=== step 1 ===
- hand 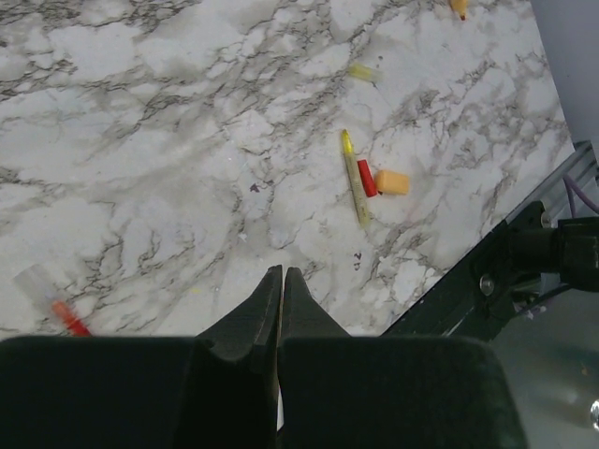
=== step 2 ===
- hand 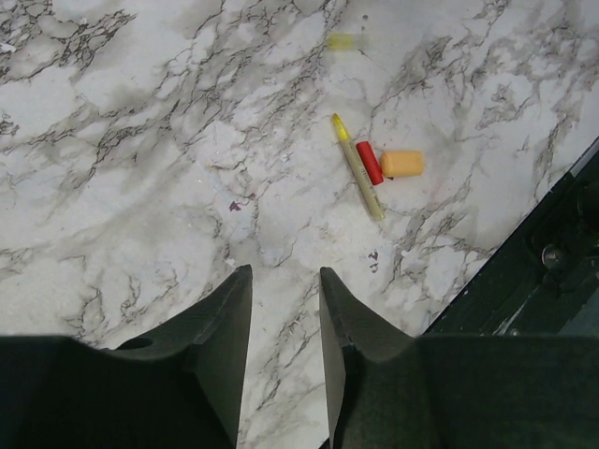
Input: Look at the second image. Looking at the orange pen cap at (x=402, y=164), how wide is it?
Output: Approx. 2.4 cm.
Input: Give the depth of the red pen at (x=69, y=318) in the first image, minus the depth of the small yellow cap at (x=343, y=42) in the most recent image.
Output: -8.4 cm.
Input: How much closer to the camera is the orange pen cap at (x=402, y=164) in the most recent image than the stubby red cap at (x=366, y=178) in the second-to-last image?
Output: 5.9 cm.
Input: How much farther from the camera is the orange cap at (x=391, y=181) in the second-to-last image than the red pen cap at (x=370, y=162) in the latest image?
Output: 6.3 cm.
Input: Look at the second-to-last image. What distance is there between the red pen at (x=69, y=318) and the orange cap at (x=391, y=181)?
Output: Approx. 32.0 cm.
